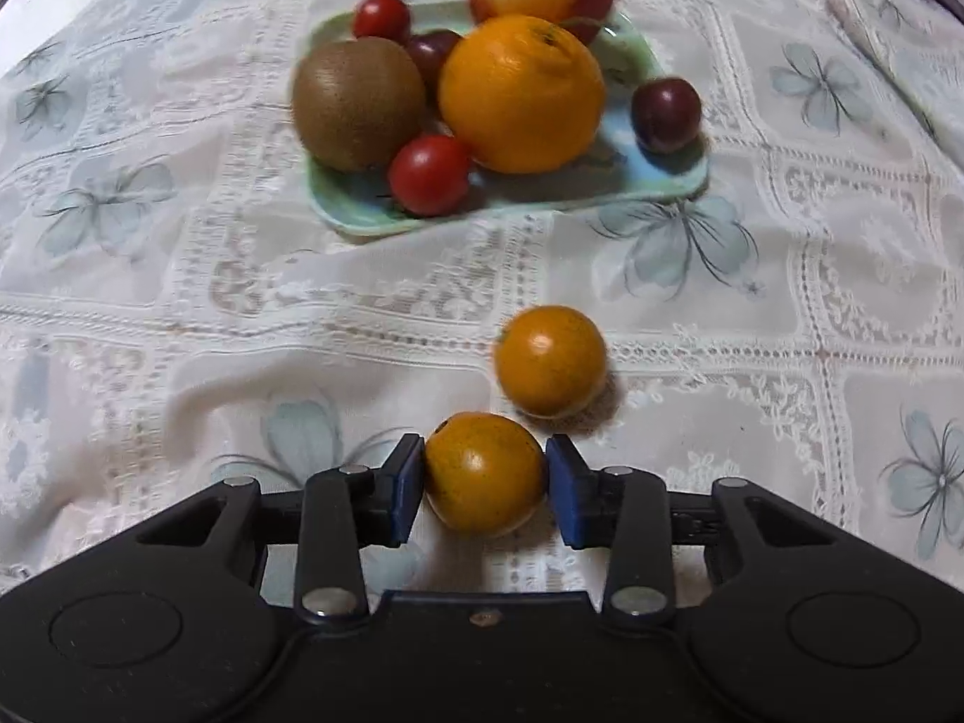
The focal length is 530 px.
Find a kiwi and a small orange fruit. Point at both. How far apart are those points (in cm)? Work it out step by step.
Kiwi: pixel (359, 103), depth ≈ 19.0 cm
Small orange fruit: pixel (485, 474), depth ≈ 13.5 cm
Difference across the image ≈ 13.6 cm
Depth difference = 19.0 - 13.5 = 5.5 cm
Total distance = sqrt(difference across the image^2 + depth difference^2) = sqrt(13.6^2 + 5.5^2) = 14.7 cm
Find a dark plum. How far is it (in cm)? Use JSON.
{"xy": [666, 115], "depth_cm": 22.2}
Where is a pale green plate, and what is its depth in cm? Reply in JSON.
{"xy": [663, 174], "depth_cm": 24.0}
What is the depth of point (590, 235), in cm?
21.3
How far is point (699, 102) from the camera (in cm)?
22.3
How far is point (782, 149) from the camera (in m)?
0.247
